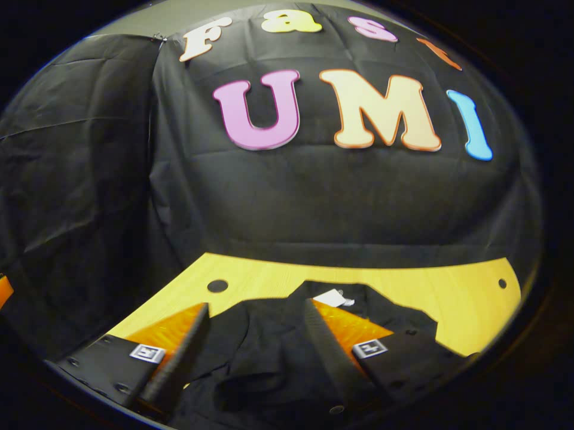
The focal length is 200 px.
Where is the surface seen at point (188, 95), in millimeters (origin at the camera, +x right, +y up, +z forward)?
(-349, 555, 571)

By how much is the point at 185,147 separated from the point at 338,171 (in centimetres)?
57.5

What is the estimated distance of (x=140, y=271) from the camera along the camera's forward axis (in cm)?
69.1

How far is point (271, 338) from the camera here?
10.50 inches

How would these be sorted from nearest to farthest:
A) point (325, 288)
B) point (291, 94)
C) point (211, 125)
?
point (325, 288) < point (291, 94) < point (211, 125)

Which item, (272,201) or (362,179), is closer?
(362,179)

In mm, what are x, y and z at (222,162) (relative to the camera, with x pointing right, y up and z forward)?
(-224, 219, 662)

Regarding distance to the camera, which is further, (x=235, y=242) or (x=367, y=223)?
(x=235, y=242)

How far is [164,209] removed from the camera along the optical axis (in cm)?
68.9

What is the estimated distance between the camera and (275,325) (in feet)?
0.977

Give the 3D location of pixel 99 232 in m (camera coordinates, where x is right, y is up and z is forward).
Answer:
(-0.749, -0.057, 0.523)

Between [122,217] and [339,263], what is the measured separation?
2.968 ft

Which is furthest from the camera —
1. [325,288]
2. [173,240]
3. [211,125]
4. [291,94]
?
[173,240]

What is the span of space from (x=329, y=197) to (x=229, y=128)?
435 mm

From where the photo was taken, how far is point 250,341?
25.6 cm

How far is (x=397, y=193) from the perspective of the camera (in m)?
0.557

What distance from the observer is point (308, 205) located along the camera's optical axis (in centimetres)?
65.0

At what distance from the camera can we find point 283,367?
203mm

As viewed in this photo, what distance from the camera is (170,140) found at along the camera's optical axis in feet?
2.082

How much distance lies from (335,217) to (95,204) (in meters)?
0.911

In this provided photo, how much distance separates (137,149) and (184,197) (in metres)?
0.331

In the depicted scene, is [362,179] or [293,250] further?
[293,250]

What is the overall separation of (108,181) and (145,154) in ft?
0.693
